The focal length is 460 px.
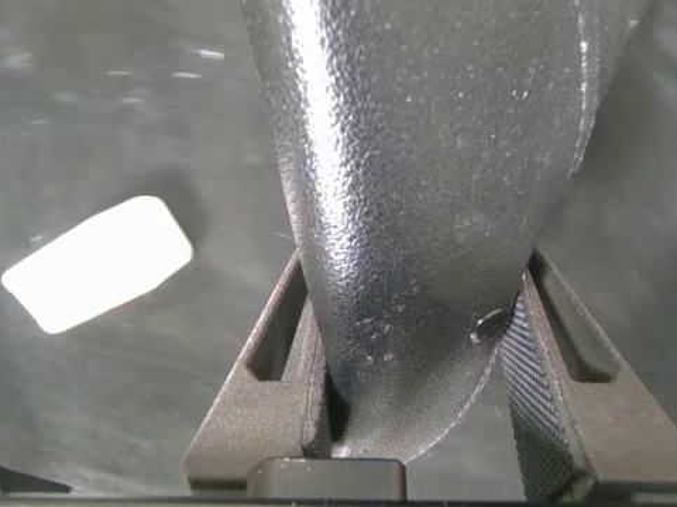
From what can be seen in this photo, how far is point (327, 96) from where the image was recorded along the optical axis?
2.19 inches

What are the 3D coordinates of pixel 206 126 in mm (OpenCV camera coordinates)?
(-65, -63, 234)

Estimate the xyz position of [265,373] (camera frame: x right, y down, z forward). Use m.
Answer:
(-0.014, 0.023, 0.089)

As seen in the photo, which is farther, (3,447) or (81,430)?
(3,447)

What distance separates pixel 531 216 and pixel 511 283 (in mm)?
15

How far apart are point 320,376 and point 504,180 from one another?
0.049 meters

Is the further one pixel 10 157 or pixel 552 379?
pixel 10 157

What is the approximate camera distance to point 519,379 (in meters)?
0.094

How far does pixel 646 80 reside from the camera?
0.550 ft

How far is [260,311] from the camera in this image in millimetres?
269

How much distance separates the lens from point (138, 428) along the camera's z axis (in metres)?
0.345

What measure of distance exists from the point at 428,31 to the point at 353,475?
5.9 centimetres

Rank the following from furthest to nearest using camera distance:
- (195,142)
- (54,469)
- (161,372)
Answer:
(54,469) > (161,372) > (195,142)

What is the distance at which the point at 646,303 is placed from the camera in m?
0.201

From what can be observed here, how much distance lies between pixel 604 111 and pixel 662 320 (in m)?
0.103

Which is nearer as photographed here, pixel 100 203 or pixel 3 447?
pixel 100 203

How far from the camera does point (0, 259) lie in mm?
322

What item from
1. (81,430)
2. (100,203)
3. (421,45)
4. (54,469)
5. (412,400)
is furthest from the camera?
(54,469)

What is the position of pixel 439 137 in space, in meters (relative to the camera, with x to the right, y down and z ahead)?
(0.013, -0.015, 0.058)

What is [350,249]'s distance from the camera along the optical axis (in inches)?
2.70

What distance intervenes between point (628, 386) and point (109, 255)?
0.232 meters

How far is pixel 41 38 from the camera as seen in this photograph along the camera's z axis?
0.245 m

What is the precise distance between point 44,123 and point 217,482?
0.263 meters
